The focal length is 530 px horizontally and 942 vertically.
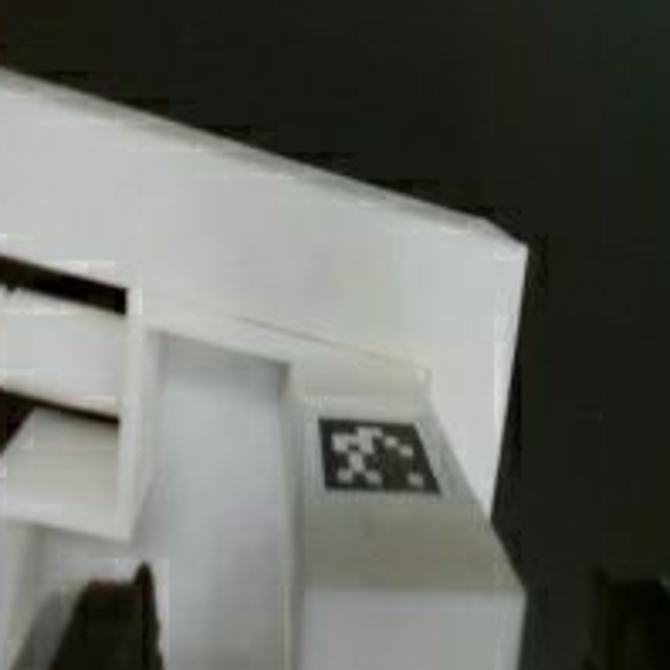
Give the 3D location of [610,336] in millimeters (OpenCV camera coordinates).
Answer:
(85, 0, 164)

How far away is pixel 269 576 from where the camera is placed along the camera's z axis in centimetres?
16.2

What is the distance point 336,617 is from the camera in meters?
0.067

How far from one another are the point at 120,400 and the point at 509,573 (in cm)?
9.9

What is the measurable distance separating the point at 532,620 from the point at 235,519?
98 mm

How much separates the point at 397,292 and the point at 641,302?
0.289 feet

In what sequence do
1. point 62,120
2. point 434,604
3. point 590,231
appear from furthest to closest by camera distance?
point 590,231 > point 62,120 > point 434,604

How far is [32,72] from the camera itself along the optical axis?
137 mm

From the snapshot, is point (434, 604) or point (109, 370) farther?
point (109, 370)

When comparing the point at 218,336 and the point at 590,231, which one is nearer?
the point at 218,336

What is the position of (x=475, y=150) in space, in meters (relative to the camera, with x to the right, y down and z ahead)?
(0.040, -0.029, 0.152)

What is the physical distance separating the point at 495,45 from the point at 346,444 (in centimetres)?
8.7

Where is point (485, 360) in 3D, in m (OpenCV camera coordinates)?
(0.036, 0.003, 0.129)

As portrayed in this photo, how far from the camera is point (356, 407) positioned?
11.0 cm

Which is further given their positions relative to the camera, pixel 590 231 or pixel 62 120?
pixel 590 231

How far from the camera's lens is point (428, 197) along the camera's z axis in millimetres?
152

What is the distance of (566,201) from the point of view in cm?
15.7

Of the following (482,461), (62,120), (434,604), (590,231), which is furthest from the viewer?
(590,231)

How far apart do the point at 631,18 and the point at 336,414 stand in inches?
4.38

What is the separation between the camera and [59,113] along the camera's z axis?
111 mm

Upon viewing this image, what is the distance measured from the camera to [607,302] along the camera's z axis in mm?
163

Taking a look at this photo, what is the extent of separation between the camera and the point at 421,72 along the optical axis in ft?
0.483

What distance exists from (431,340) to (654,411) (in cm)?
9.0
